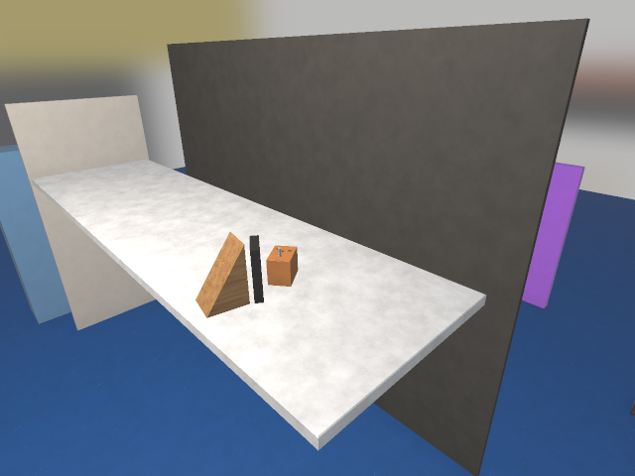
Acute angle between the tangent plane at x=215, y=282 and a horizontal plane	56°
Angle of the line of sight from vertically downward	65°
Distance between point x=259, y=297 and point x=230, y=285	7.7cm
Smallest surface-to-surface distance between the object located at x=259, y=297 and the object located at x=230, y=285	1.0cm
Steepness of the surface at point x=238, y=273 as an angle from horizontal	90°
